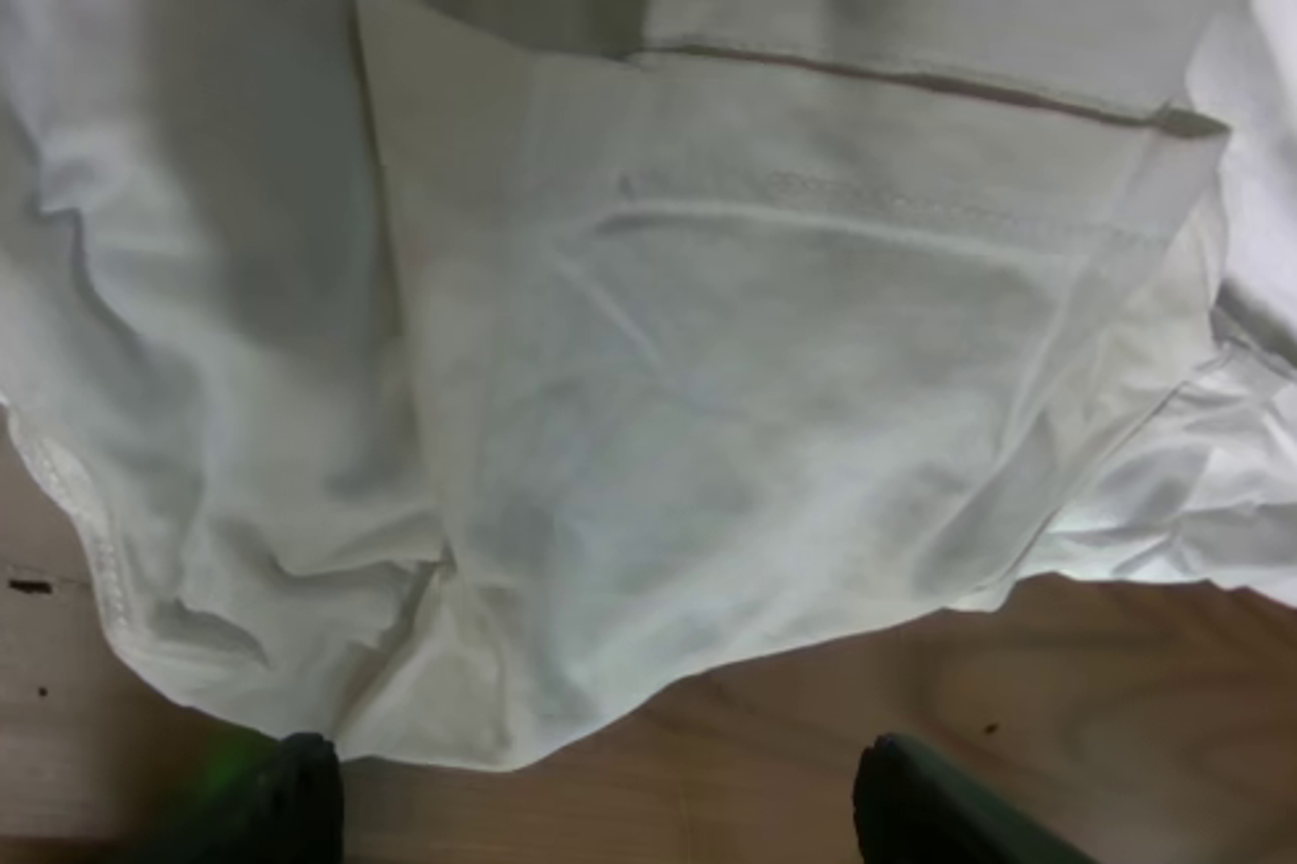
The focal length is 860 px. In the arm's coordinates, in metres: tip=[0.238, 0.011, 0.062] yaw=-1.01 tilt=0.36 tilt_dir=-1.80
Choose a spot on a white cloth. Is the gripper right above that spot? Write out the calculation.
White cloth: pixel (762, 371)
Where the gripper would land: (506, 460)
Gap right in the image ≈ 0.044 m
Gap up in the image ≈ 0.008 m
Image right, in the arm's axes = (cos(yaw), sin(yaw)) = (cos(-1.01), sin(-1.01)) = (0.532, -0.847)
Image up, in the arm's axes = (-sin(yaw), cos(yaw)) = (0.847, 0.532)
Move = gap right × image right + gap up × image up = 0.044 × (0.532, -0.847) + 0.008 × (0.847, 0.532) = (0.030, -0.033) m
New position = tip + move = (0.238, 0.011) + (0.030, -0.033) = (0.268, -0.022) m
Length of the move = √(0.030² + (-0.033)²) = 0.045 m
Lined up (within 0.02 m)? 0.045 ≥ 0.02, so no
